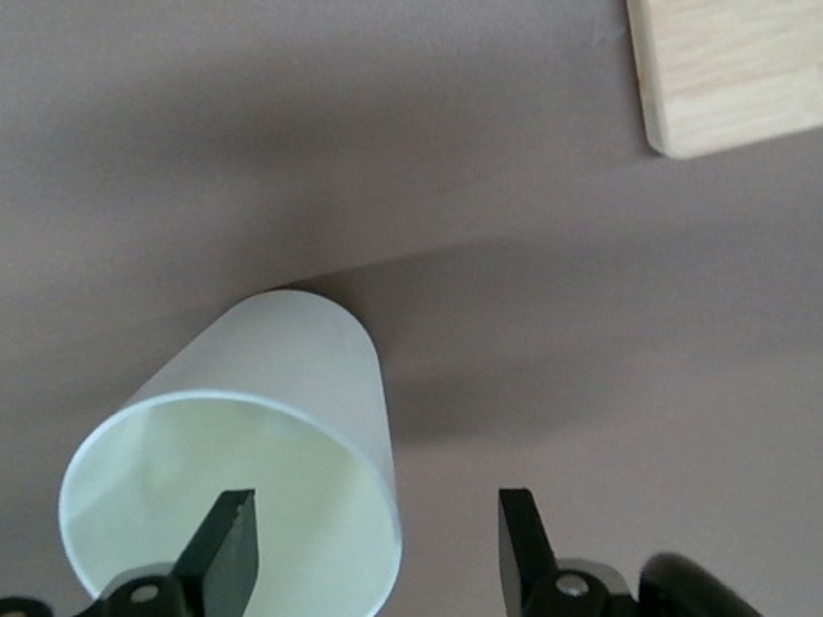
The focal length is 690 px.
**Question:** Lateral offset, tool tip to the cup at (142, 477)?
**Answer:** 6 cm left.

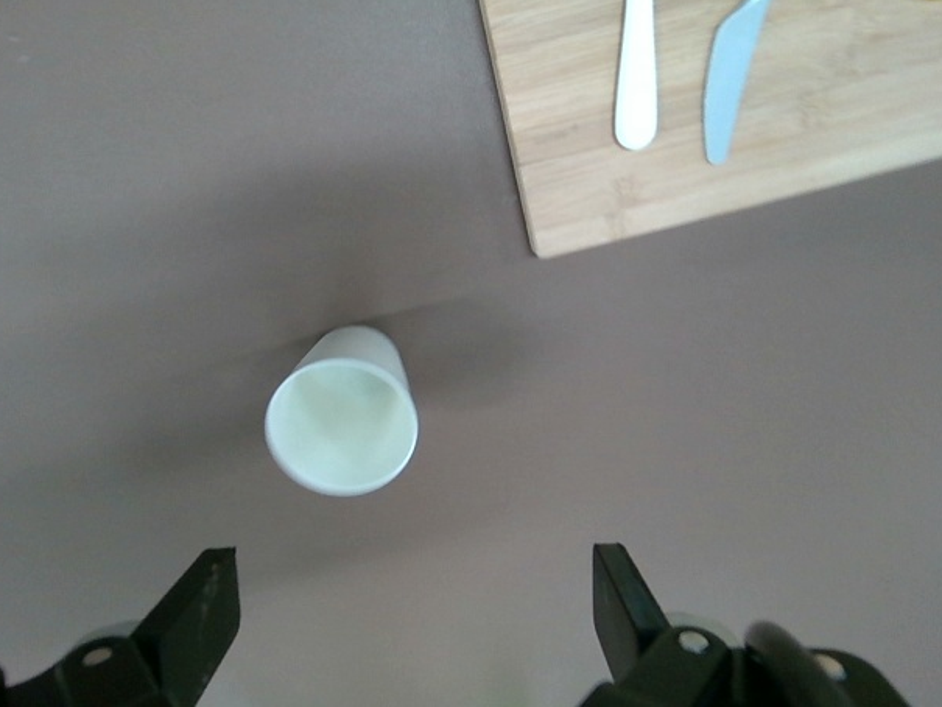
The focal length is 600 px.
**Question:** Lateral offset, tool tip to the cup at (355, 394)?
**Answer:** 5 cm left.

